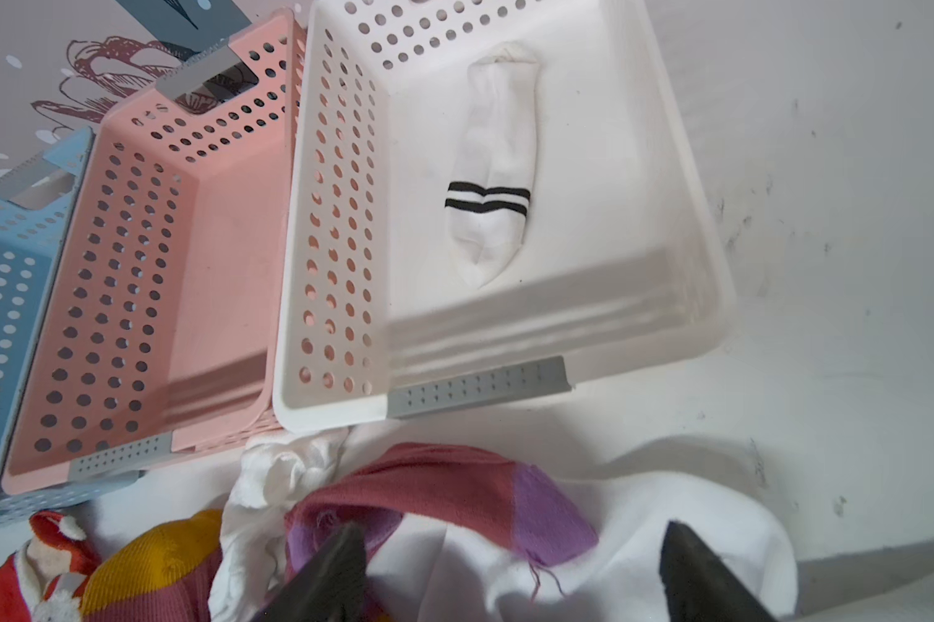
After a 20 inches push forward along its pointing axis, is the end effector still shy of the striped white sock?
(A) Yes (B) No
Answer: (B)
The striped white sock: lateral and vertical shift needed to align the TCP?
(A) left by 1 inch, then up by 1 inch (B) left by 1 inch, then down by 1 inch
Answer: (A)
